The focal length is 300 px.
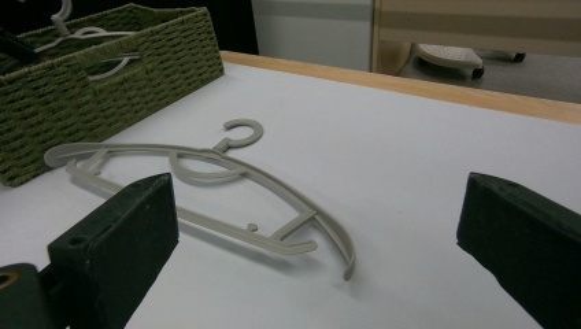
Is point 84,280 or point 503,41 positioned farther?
point 503,41

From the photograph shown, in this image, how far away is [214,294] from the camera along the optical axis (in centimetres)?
23.1

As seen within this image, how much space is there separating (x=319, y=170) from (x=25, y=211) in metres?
0.33

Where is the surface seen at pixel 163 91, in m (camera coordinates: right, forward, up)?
(-0.205, 0.484, 0.121)

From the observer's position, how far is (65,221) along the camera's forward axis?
0.31m

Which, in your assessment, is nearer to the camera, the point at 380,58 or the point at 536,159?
the point at 536,159

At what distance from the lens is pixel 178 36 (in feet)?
1.57

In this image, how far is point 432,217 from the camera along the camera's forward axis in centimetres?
26.3

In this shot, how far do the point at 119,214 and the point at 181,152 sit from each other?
0.33 metres

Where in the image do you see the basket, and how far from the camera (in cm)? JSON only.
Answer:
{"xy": [82, 88], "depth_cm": 39.4}

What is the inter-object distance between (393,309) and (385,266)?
3.3cm

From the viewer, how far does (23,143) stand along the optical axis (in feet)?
1.19

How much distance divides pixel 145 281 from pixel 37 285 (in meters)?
0.03

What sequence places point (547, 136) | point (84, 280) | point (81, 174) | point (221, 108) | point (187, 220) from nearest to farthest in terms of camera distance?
point (84, 280) < point (187, 220) < point (547, 136) < point (81, 174) < point (221, 108)

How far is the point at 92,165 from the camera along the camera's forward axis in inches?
14.92

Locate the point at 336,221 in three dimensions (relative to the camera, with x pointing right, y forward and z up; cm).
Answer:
(3.9, 24.8, -4.7)

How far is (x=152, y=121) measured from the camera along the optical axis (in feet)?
1.52

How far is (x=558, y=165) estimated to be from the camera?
294 millimetres
